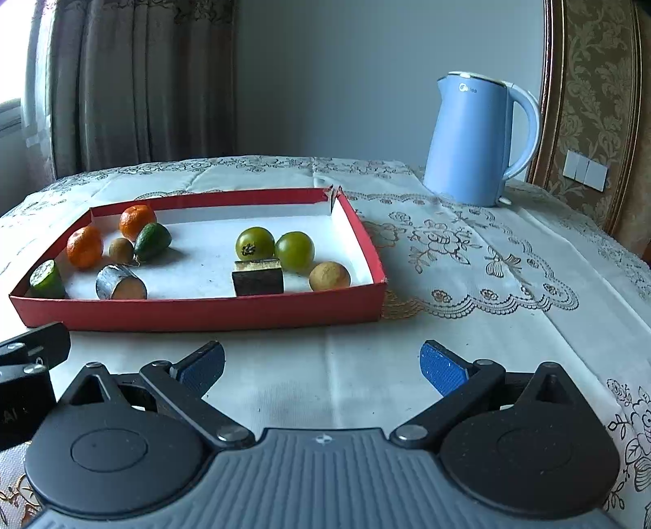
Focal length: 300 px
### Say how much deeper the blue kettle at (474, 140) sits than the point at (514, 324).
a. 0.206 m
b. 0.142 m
a. 0.206 m

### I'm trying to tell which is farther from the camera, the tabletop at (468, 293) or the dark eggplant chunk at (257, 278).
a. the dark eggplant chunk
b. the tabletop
b. the tabletop

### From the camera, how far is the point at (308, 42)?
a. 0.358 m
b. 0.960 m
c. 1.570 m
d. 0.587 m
b. 0.960 m

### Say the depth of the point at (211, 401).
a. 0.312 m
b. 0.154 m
b. 0.154 m

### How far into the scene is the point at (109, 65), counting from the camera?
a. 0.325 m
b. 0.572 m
b. 0.572 m

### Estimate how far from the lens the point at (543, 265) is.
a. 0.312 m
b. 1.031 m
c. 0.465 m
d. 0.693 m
a. 0.312 m

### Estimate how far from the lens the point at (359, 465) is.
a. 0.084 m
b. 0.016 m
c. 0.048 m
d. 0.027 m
c. 0.048 m

